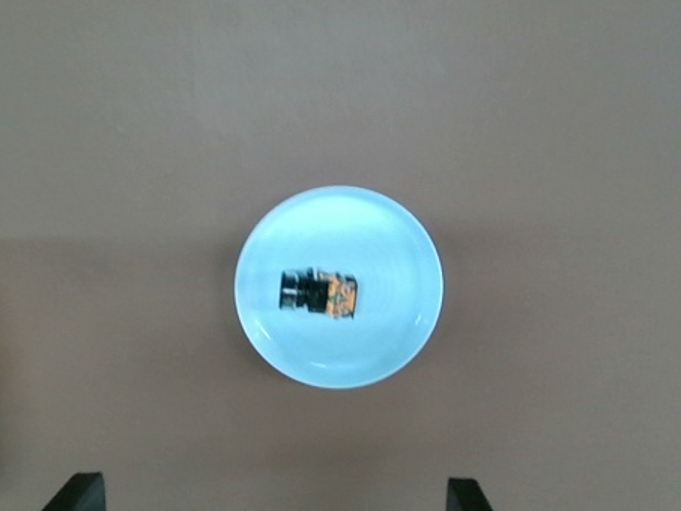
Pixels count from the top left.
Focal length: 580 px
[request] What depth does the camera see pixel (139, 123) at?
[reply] ~0.496 m
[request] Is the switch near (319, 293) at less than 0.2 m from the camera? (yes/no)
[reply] no
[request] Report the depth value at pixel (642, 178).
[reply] ~0.529 m
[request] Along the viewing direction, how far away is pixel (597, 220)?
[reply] ~0.534 m
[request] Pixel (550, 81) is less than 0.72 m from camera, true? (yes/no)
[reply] yes
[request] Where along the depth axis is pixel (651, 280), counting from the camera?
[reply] ~0.547 m
